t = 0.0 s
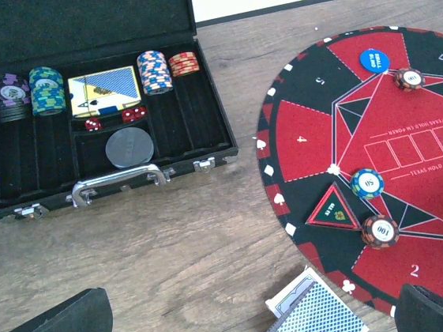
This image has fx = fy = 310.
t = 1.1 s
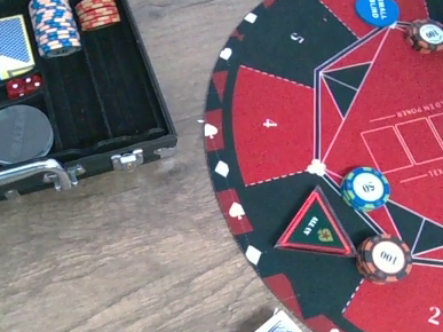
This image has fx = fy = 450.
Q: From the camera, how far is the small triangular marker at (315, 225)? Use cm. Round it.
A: 39 centimetres
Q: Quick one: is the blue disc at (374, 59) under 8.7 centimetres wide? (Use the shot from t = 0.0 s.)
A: yes
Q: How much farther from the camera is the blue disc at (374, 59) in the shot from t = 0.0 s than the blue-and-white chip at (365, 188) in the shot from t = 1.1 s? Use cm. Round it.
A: 10 centimetres
